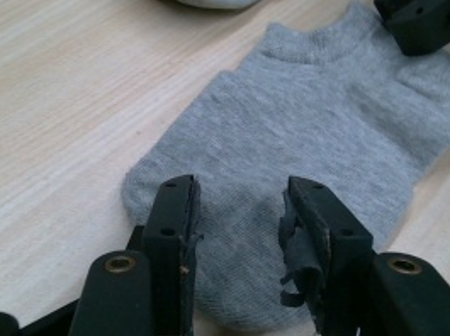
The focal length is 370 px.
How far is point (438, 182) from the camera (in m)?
0.134
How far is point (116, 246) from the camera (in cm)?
11.1
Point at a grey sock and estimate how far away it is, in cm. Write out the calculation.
Pixel: (338, 112)
Opposite edges: (213, 79), (388, 238)
Span in the image = √((388 − 213)² + (238 − 79)²) = 236 px
Actual span ≈ 8.2 cm
Distance from the camera = focal length × actual span ÷ span in the image = 370 × 8.2 ÷ 236 = 12.9 cm
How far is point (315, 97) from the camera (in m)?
0.141
